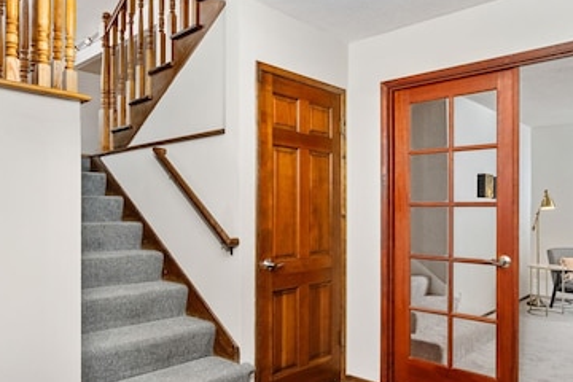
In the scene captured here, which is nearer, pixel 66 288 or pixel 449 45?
pixel 66 288

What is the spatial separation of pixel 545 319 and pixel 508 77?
3.90 m

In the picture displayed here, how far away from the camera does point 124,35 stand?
390 cm

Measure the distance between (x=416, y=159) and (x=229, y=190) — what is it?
1354 mm

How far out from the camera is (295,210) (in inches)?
122

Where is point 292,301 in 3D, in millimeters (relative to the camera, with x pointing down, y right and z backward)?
(747, 28, -3022)

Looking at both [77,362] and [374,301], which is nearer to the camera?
[77,362]

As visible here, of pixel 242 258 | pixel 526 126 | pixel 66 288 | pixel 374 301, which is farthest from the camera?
pixel 526 126

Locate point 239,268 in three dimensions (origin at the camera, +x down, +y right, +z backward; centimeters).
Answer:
(48, -30, -274)

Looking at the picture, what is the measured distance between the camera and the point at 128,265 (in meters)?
3.01

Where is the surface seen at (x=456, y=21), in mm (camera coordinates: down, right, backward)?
(-1102, 1093, -3071)

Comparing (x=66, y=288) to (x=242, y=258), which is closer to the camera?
(x=66, y=288)

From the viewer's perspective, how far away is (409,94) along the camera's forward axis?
329 centimetres

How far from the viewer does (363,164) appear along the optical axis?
11.3ft

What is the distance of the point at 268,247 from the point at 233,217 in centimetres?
31

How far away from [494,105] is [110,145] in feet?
9.88

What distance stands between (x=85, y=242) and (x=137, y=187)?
25.2 inches

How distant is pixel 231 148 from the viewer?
280cm

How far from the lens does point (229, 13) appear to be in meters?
2.83

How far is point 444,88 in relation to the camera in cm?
313

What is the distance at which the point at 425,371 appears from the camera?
3107mm

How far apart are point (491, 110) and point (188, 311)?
235 cm

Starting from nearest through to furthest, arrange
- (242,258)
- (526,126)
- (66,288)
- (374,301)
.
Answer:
(66,288) < (242,258) < (374,301) < (526,126)
